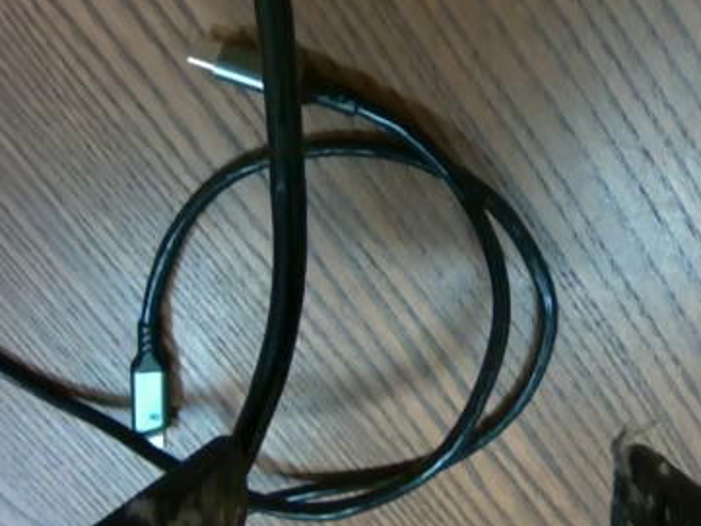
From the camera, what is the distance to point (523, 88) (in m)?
0.158

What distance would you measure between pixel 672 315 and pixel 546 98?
2.89 inches

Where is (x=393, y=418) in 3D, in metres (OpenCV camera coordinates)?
(0.014, 0.049, 0.201)

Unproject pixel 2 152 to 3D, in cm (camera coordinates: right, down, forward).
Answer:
(-9.7, -3.1, 19.1)

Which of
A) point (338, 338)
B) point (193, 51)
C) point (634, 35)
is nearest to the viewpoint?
point (634, 35)

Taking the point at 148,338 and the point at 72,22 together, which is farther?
the point at 148,338

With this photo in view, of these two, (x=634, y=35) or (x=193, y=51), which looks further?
(x=193, y=51)

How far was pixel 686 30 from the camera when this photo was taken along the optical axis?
146 millimetres

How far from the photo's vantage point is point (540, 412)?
191 millimetres

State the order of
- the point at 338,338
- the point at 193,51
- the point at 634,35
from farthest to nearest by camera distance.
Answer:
the point at 338,338 > the point at 193,51 > the point at 634,35

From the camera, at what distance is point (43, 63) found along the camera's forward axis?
17.9cm

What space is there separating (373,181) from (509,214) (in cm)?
3.8

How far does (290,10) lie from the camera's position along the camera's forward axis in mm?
158

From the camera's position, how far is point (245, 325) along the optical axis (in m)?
0.198

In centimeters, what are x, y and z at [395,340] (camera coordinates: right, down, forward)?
(1.4, 2.3, 19.1)

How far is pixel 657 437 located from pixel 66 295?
0.615 ft

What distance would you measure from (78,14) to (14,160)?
47 mm

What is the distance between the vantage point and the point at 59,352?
213mm

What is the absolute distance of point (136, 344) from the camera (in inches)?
8.13

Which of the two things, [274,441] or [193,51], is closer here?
[193,51]

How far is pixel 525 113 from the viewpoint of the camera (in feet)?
0.526

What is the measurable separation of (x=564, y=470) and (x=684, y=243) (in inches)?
3.28

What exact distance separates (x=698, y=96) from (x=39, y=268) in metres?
0.194
